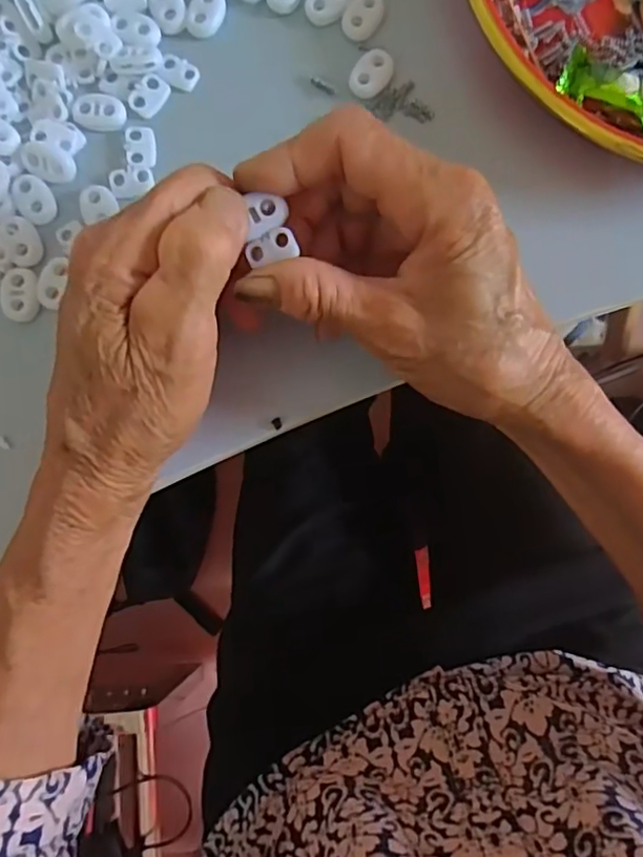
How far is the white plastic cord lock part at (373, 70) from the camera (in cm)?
27.8
